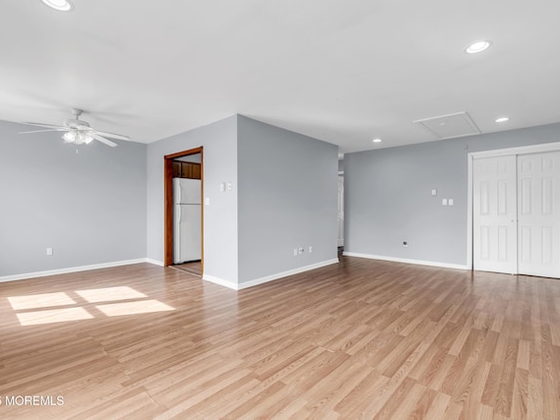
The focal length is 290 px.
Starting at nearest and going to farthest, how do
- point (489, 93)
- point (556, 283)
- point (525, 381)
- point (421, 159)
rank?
point (525, 381)
point (489, 93)
point (556, 283)
point (421, 159)

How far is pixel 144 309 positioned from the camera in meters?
3.37

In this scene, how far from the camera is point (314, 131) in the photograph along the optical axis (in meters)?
5.07

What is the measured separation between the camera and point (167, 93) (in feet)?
11.2

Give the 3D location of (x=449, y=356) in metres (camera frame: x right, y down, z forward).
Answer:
(1.32, 1.15, 2.29)

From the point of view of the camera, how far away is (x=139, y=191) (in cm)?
612

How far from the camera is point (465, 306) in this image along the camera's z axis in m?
3.44

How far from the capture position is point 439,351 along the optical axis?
237 centimetres

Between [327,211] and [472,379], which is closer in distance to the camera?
[472,379]

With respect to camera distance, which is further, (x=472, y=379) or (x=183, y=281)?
(x=183, y=281)

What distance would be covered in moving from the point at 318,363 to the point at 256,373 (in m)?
0.47

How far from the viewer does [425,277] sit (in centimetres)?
479

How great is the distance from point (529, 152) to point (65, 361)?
6.64 m

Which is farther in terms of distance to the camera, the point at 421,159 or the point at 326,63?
the point at 421,159

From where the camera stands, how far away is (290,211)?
5004 millimetres

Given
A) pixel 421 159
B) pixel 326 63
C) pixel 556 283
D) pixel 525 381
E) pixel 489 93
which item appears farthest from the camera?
pixel 421 159

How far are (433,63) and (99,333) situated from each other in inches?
156

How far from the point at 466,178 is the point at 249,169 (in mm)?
3997

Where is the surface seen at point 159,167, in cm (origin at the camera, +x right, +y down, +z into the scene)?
(-240, -85, 586)

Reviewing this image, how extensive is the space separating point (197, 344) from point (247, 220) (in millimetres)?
2049

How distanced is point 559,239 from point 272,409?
17.7ft

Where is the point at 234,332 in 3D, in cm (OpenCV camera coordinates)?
(-42, 115, 273)

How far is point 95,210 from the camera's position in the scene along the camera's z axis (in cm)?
550
